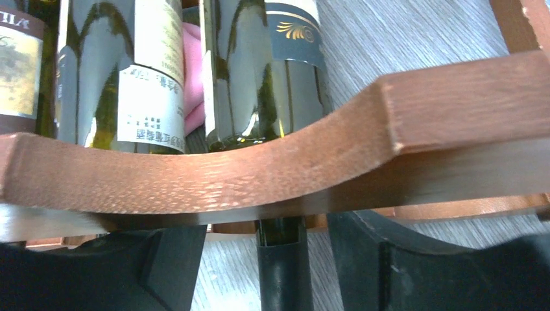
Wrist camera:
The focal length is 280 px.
Query: A person stands in front of the camera, facing it. Which of their hands, right or left, is farther from the scalloped rail at x=449, y=122?
Result: right
Query: Suppose the image is rotated so its left edge becomes the top edge. Would the wine bottle at x=266, y=98 be above or below the scalloped rail at x=449, y=122?
Result: above
Query: A robot reported the wine bottle at x=266, y=98 as the less distant object compared with the scalloped rail at x=449, y=122. Was that report accurate?
Result: no
